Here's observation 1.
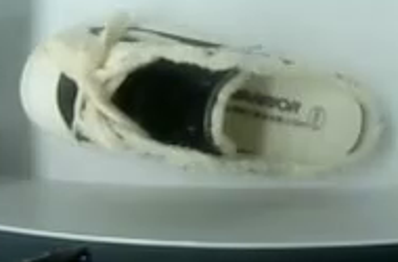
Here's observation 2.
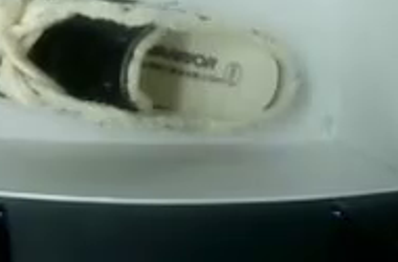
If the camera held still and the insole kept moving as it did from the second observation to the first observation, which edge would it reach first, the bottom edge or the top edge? The bottom edge
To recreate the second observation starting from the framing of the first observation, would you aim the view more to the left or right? Right
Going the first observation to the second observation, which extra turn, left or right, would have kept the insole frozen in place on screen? Left
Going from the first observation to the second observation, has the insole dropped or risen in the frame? Risen
